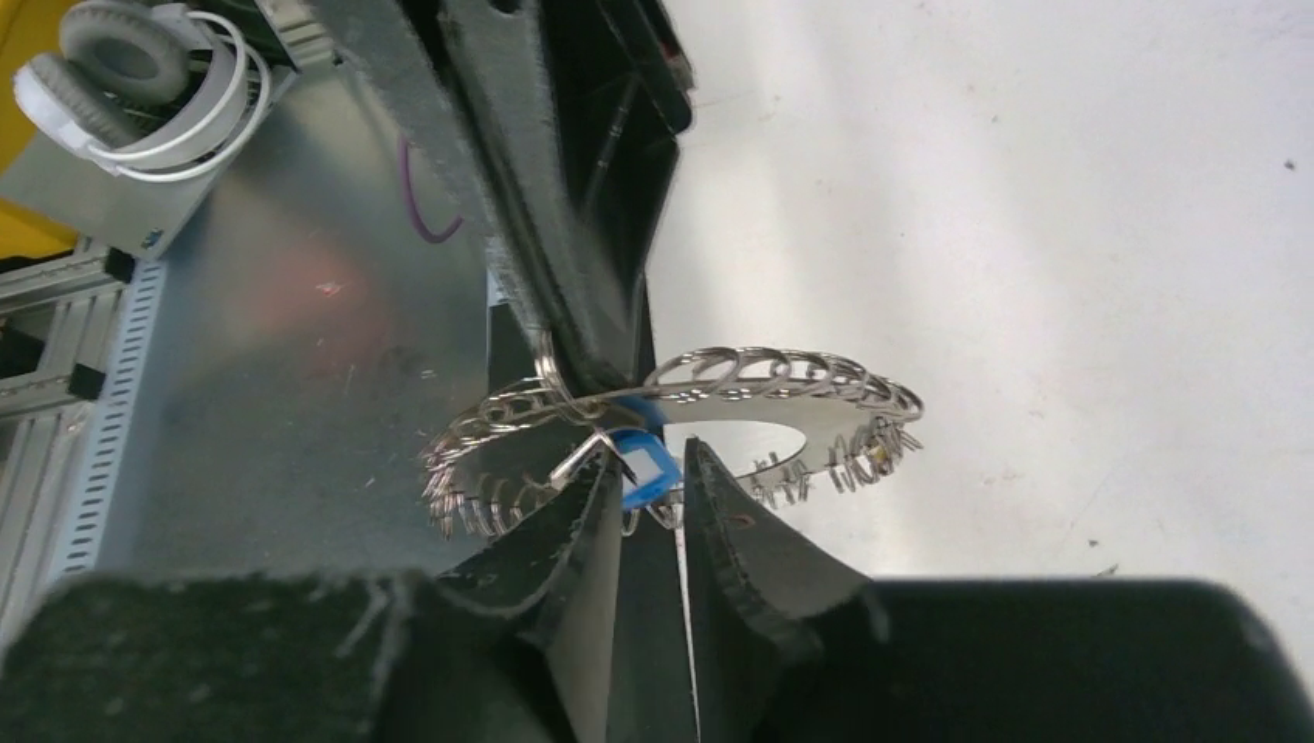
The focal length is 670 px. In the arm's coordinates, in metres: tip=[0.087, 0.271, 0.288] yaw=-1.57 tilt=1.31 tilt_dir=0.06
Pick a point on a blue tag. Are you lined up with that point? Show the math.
Blue tag: pixel (645, 452)
Spot straight below the gripper: (652, 457)
Error right in the image: about -0.001 m
Error up in the image: about 0.001 m
Image right, in the arm's axes = (cos(yaw), sin(yaw)) = (cos(-1.57), sin(-1.57)) = (0.001, -1.000)
Image up, in the arm's axes = (-sin(yaw), cos(yaw)) = (1.000, 0.001)
Move = error right * image right + error up * image up = -0.001 * (0.001, -1.000) + 0.001 * (1.000, 0.001) = (0.001, 0.001) m
New position = tip + move = (0.087, 0.271) + (0.001, 0.001) = (0.088, 0.272) m
Distance to move = sqrt(0.001^2 + 0.001^2) = 0.001 m
Lined up (within 0.02 m)? 0.001 < 0.02, so yes
